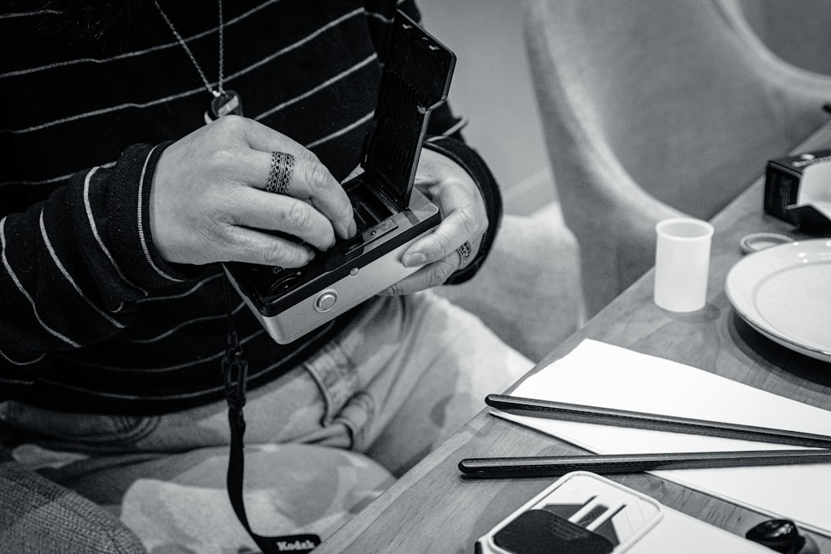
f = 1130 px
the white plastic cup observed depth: 60.3 centimeters
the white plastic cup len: 5.0 centimeters
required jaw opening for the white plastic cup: 2.9 centimeters
